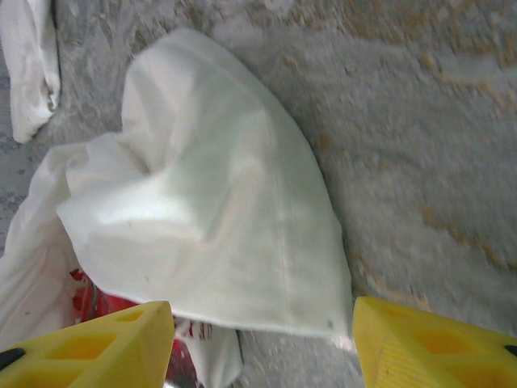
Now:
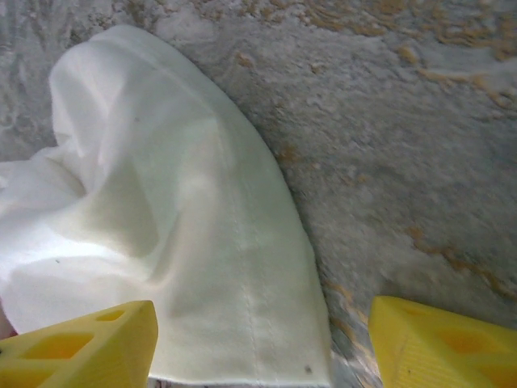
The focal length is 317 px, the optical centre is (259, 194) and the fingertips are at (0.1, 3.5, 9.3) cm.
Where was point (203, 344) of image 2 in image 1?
[244, 295]
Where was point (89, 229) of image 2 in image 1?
[157, 198]
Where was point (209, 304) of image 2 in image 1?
[251, 262]
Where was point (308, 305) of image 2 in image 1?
[332, 268]
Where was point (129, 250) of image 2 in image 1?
[188, 217]
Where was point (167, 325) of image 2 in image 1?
[216, 277]
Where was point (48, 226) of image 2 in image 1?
[123, 195]
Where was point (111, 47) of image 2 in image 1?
[179, 50]
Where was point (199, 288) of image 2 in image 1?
[243, 248]
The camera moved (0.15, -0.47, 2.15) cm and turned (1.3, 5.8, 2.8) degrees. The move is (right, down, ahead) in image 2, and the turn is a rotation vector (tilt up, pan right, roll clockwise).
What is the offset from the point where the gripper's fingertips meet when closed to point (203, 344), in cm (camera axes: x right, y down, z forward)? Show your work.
In image 1: (244, 295)
Lens distortion: small
Without the rotation = (244, 295) rotated by (-1.3, -5.8, -2.8) degrees = (217, 305)
Parallax in y = 305 - 344 = -39 px
Pixels from centre = 305 - 194 = 111 px
Depth = (focal length × move down - pixels from centre × move ahead) / parallax = (317 × (-0.47) - 111 × 2.15) / (-39) = (-148.99 - 238.65) / (-39) = -387.64 / (-39) = 9.9 cm
Right of the camera = (x - centre x) × depth / focal length = (203 - 259) × 9.9 / 317 = -1.7 cm
Down from the camera = (y - centre y) × depth / focal length = (344 - 194) × 9.9 / 317 = 4.7 cm
From the fingertips = (right, down, depth) - fingertips = (-1.7, 4.7, 9.9) - (0.1, 3.5, 9.3) = (-1.8, 1.2, 0.6) cm
If I closed now, would that point be between the fingertips? maybe
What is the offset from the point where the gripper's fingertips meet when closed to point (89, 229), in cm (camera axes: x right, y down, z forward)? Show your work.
In image 1: (157, 198)
Lens distortion: small
Without the rotation = (157, 198) rotated by (-1.3, -5.8, -2.8) degrees = (121, 211)
Parallax in x = 121 - 89 = 32 px
Pixels from centre = 121 - 259 = -138 px
Depth = (focal length × move right - pixels from centre × move ahead) / parallax = (317 × 0.15 - (-138) × 2.15) / 32 = (47.55 - (-296.7)) / 32 = 344.25 / 32 = 10.8 cm
Right of the camera = (x - centre x) × depth / focal length = (89 - 259) × 10.8 / 317 = -5.8 cm
Down from the camera = (y - centre y) × depth / focal length = (229 - 194) × 10.8 / 317 = 1.2 cm
From the fingertips = (right, down, depth) - fingertips = (-5.8, 1.2, 10.8) - (0.1, 3.5, 9.3) = (-5.9, -2.3, 1.5) cm
If I closed now, would that point be between the fingertips? no
